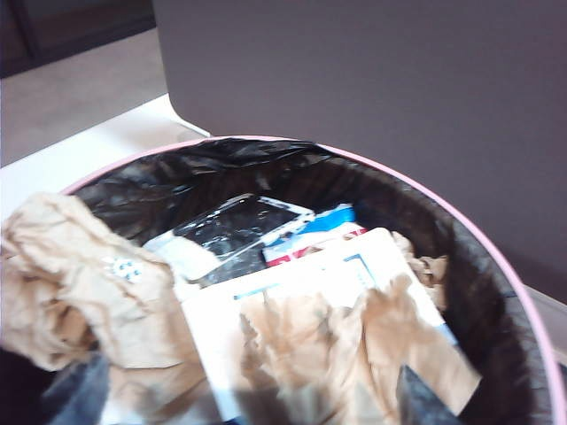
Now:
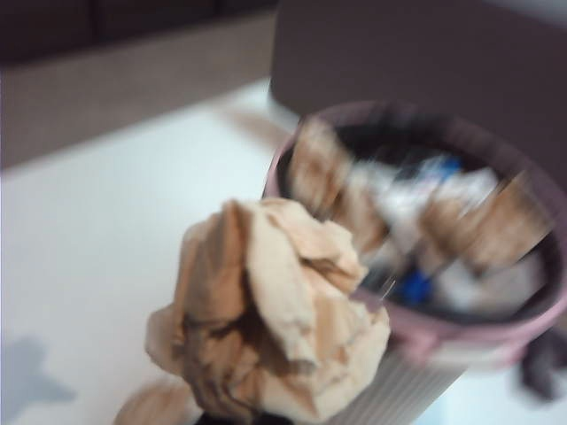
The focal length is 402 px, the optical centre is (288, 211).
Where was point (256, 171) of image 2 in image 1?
hidden
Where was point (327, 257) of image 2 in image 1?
moved
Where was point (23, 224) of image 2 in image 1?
out of view
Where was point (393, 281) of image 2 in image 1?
out of view
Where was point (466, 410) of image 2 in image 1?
out of view
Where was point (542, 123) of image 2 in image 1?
[508, 99]
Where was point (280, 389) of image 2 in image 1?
moved
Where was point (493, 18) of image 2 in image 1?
out of view
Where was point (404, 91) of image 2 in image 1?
[326, 74]
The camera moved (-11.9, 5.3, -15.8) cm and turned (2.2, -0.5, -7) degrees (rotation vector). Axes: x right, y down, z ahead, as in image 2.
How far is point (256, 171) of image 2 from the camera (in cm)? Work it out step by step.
Match in image 1: hidden, so can't triangulate
Depth by eye ≈ 77.4 cm
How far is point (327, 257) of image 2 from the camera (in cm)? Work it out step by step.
Match in image 1: it moved, so can't triangulate
Depth by eye ≈ 9.5 cm
